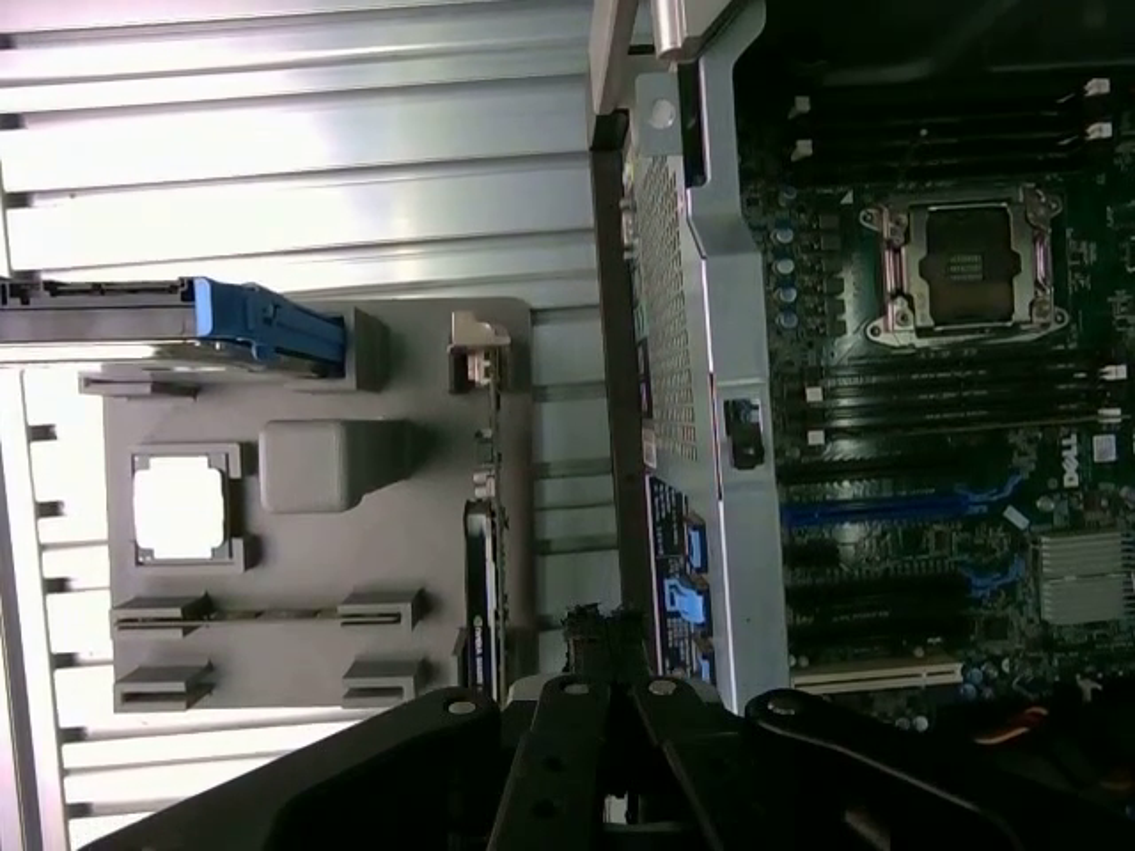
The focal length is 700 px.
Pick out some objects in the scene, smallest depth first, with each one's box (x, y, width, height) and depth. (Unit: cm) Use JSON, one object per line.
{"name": "computer processor", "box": [858, 184, 210, 163], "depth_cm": 34.1}
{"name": "green motherboard", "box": [738, 78, 397, 651], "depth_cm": 34.1}

